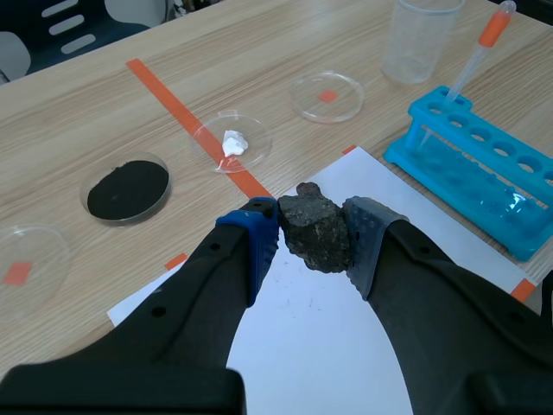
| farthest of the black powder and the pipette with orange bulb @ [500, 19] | The black powder. |
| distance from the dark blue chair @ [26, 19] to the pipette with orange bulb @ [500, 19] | 43 inches. |
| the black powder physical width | 3 inches. |
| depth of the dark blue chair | 35 inches. |
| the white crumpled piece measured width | 1 inch. |
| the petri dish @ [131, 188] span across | 4 inches. |
